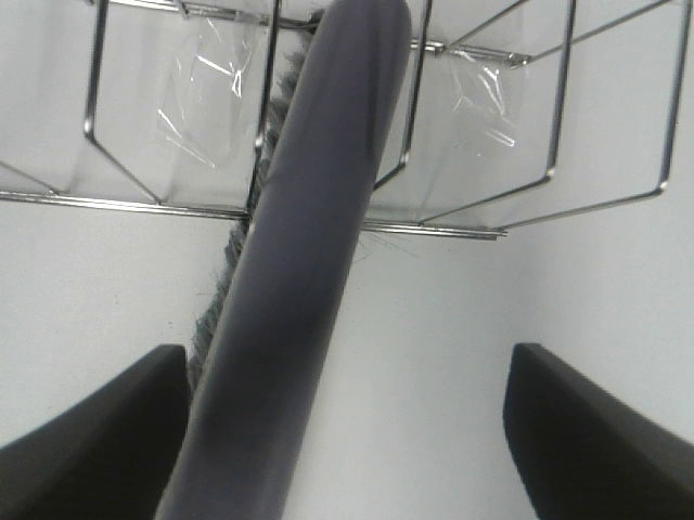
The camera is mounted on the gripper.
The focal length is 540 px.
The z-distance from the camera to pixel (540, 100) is 256 mm.
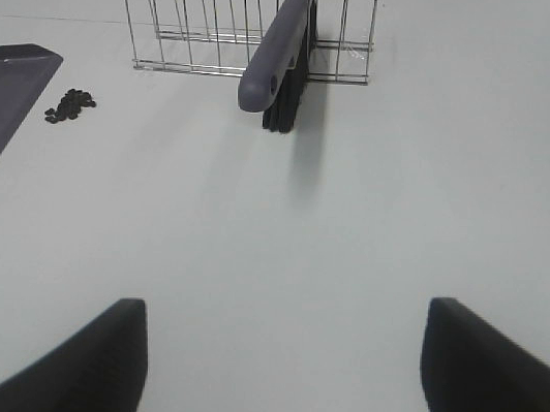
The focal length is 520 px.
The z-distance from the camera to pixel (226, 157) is 543 mm.
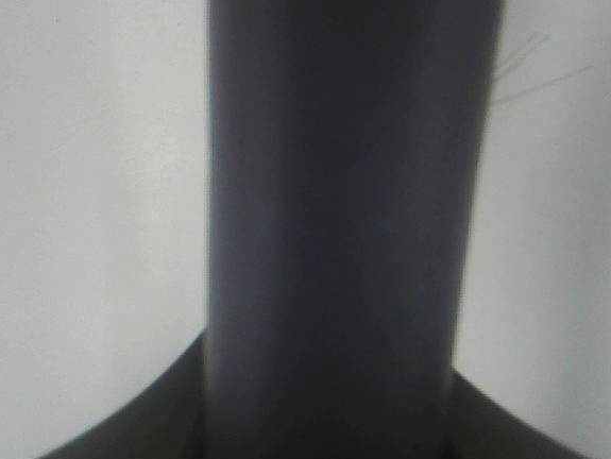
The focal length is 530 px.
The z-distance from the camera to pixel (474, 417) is 75 mm.
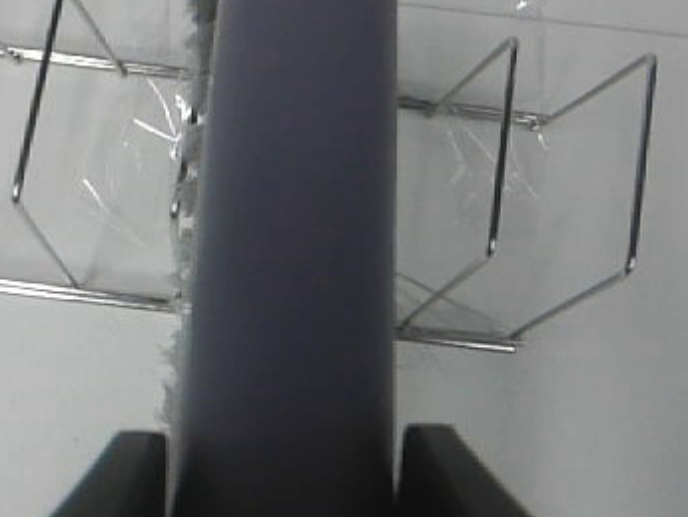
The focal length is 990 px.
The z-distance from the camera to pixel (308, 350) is 112 mm.
